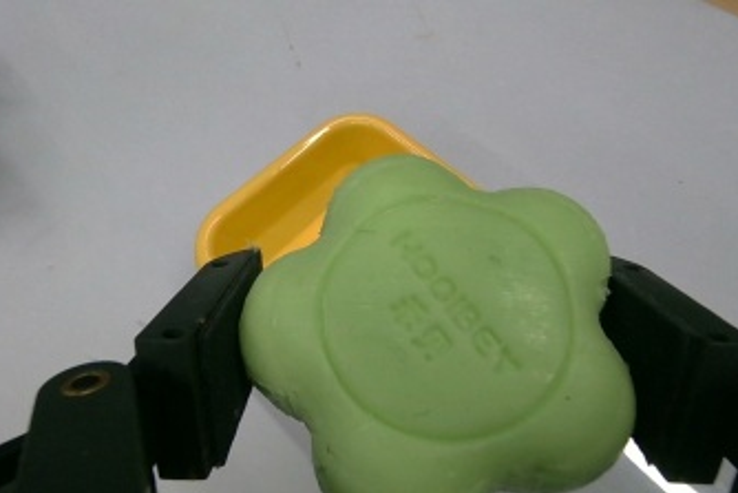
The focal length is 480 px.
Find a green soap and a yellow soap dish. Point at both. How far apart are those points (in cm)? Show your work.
Green soap: pixel (425, 343), depth ≈ 6.9 cm
Yellow soap dish: pixel (268, 215), depth ≈ 19.1 cm
Difference across the image ≈ 5.9 cm
Depth difference = 19.1 - 6.9 = 12.2 cm
Straight-line distance = sqrt(difference across the image^2 + depth difference^2) = sqrt(5.9^2 + 12.2^2) = 13.6 cm
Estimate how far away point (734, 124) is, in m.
0.230
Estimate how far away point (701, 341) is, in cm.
6.5
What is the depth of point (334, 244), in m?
0.077
